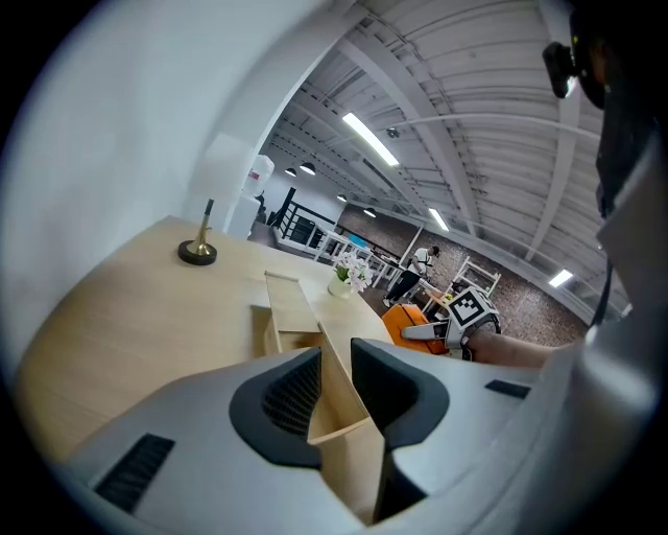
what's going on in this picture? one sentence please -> a gripper with dark fingers is over a light wooden table with a long wooden box, a vase of flowers and a black-and-brass object on it, in a big room with a white beamed ceiling.
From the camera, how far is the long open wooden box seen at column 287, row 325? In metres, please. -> 0.30
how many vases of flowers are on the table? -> just one
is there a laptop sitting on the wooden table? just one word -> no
